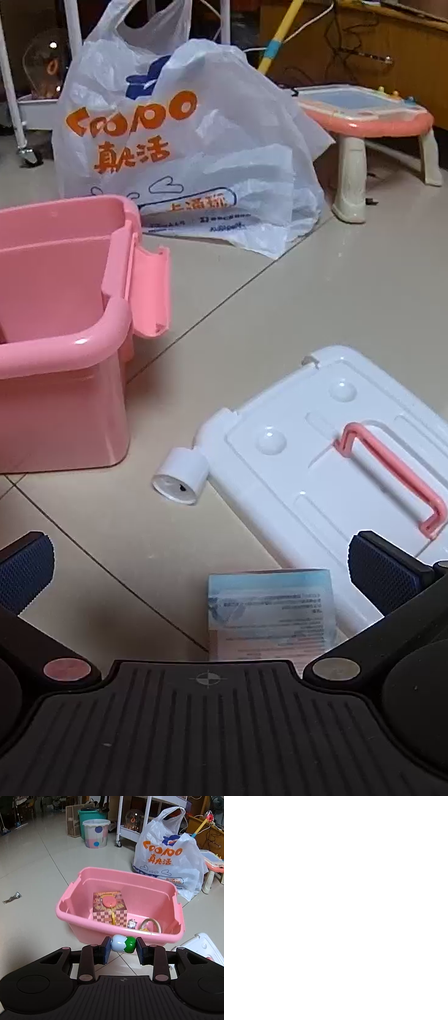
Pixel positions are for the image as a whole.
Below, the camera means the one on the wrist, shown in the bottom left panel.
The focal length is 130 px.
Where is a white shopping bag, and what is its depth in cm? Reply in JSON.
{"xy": [168, 855], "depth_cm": 47.9}
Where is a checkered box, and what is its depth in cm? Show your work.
Pixel: (109, 910)
Opposite edges: (93, 908), (126, 909)
Size in pixels = sqrt((126 - 93)^2 + (909 - 908)^2) = 33 px
Actual size: about 8.4 cm
Depth = focal length * actual size / size in pixels = 130 * 8.4 / 33 = 33.1 cm
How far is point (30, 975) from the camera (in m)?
0.052
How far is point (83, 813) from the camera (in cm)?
72.1
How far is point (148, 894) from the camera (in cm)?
38.3
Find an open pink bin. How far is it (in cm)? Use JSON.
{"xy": [109, 927], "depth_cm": 23.1}
